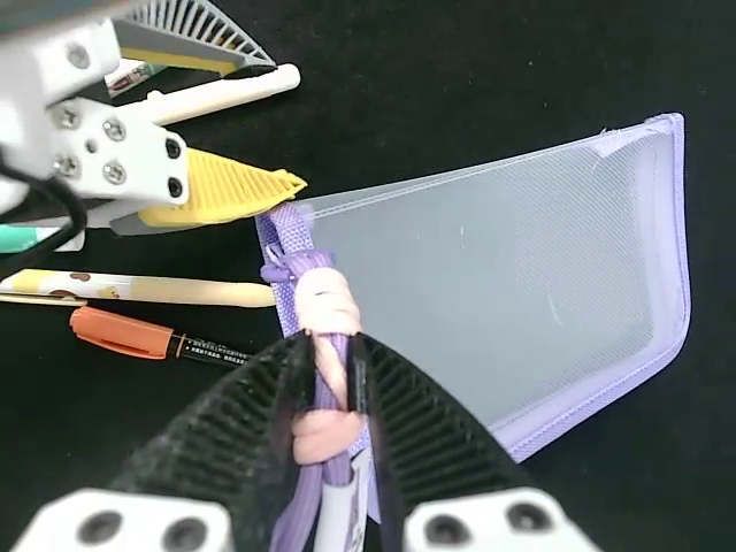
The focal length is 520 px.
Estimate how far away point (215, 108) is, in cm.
24.0
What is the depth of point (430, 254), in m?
0.243
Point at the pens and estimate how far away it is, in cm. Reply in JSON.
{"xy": [121, 329], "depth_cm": 22.1}
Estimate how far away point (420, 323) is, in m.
0.245
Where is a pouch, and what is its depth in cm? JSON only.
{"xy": [495, 265], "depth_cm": 25.2}
